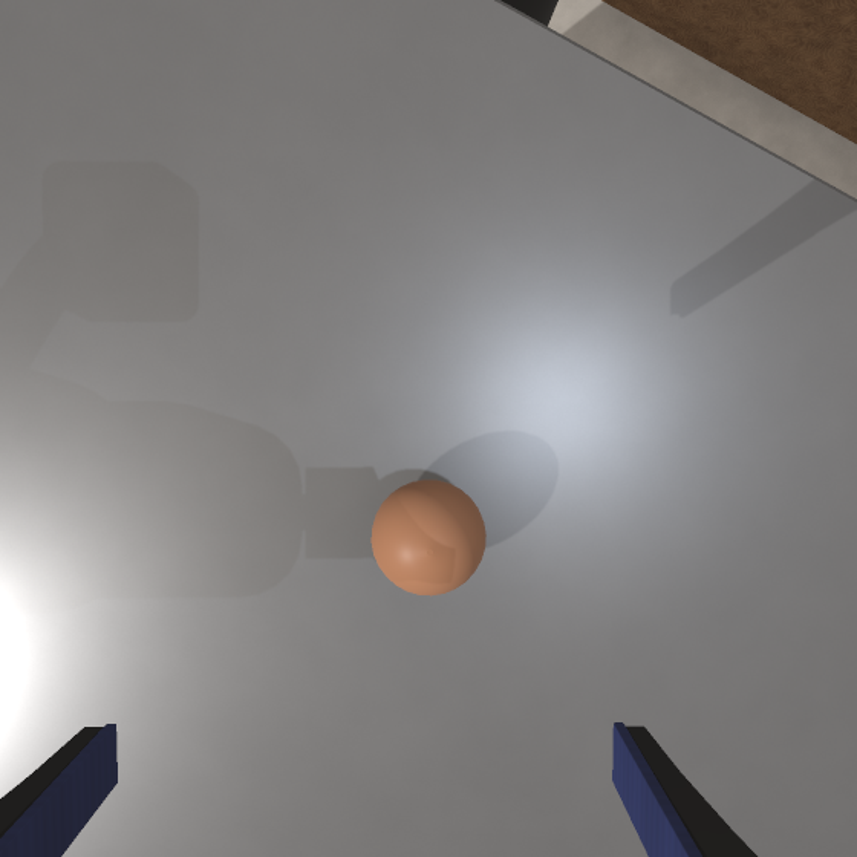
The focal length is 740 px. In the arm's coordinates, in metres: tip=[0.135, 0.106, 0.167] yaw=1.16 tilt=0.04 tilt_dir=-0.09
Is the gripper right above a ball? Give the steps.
Ball: at (429, 537)
Going straight down, the gripper lands at: (387, 568)
Error right in the image ~ 0.014 m
Error up in the image ~ 0.013 m
Image right, in the arm's axes = (cos(yaw), sin(yaw)) = (cos(1.16), sin(1.16)) = (0.399, 0.917)
Image up, in the arm's axes = (-sin(yaw), cos(yaw)) = (-0.917, 0.399)
Move = error right * image right + error up * image up = 0.014 * (0.399, 0.917) + 0.013 * (-0.917, 0.399) = (-0.006, 0.018) m
New position = tip + move = (0.135, 0.106) + (-0.006, 0.018) = (0.129, 0.124) m
Length of the move = sqrt((-0.006)**2 + 0.018**2) = 0.019 m
Lined up (within 0.02 m)? 0.019 < 0.02, so yes
